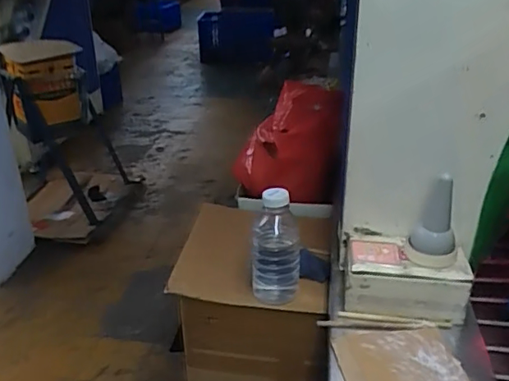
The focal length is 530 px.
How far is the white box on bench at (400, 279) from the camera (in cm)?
89.6
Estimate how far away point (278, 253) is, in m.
0.98
